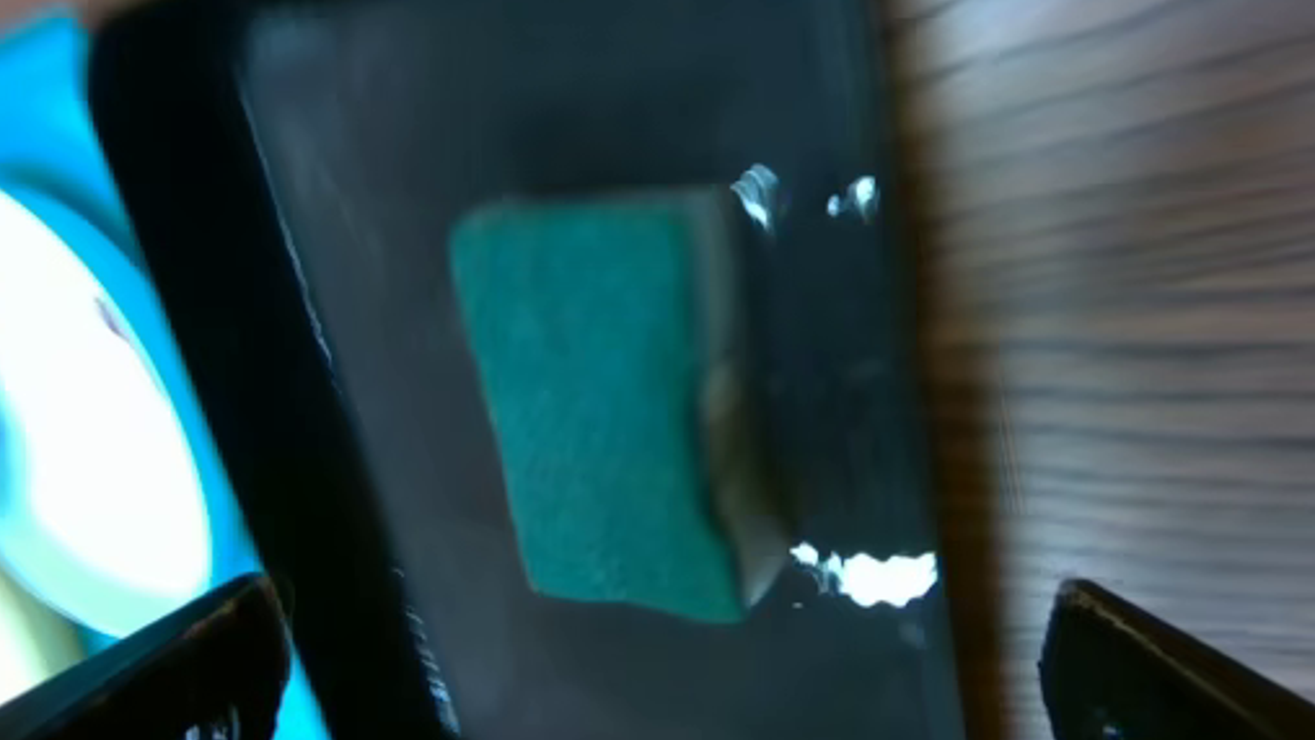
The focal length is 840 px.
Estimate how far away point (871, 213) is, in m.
0.163
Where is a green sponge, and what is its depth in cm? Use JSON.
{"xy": [596, 288], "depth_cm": 16.1}
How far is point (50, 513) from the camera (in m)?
0.347
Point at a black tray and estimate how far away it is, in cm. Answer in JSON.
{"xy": [568, 21], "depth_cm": 17.8}
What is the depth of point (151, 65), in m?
0.205
